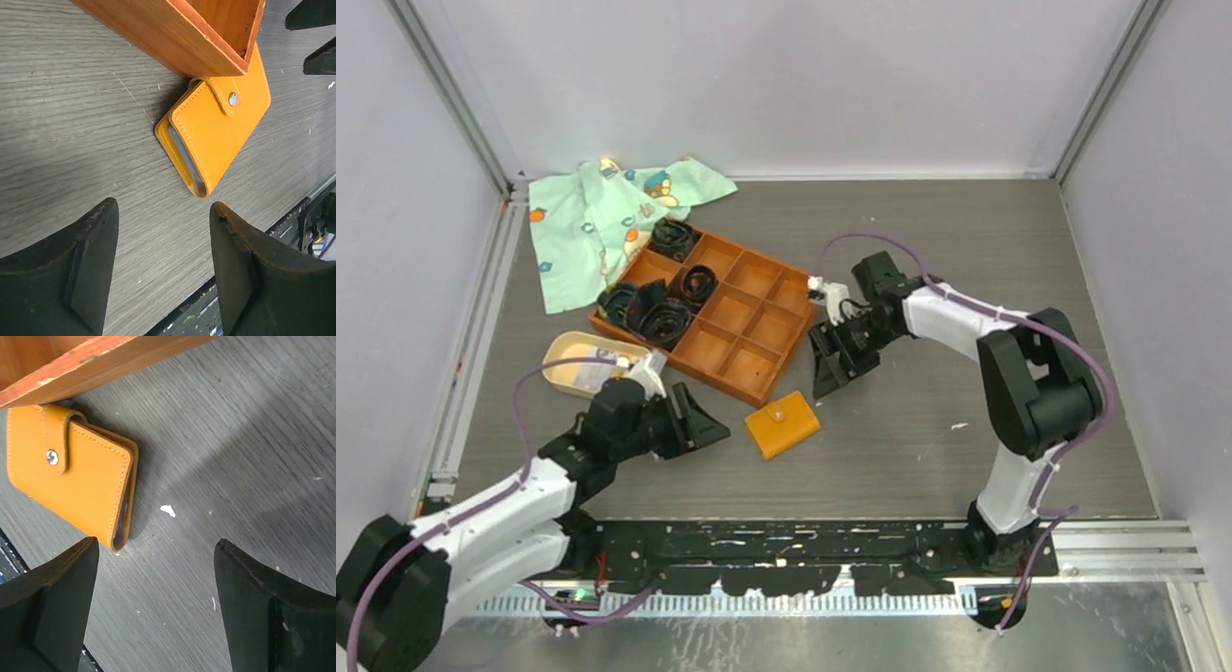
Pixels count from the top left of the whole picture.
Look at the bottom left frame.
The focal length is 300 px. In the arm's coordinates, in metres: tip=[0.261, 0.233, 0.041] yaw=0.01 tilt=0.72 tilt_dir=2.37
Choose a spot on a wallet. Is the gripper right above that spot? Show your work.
Wallet: at (69, 476)
Spot straight below the gripper: (185, 520)
Error right in the image ≈ -0.071 m
Error up in the image ≈ 0.020 m
Image right, in the arm's axes = (cos(yaw), sin(yaw)) = (cos(0.01), sin(0.01)) = (1.000, 0.010)
Image up, in the arm's axes = (-sin(yaw), cos(yaw)) = (-0.010, 1.000)
Move = error right × image right + error up × image up = -0.071 × (1.000, 0.010) + 0.020 × (-0.010, 1.000) = (-0.071, 0.019) m
Target = tip + move = (0.261, 0.233) + (-0.071, 0.019) = (0.190, 0.252) m
Length of the move = √((-0.071)² + 0.019²) = 0.073 m
Lined up (within 0.02 m)? 0.073 ≥ 0.02, so no
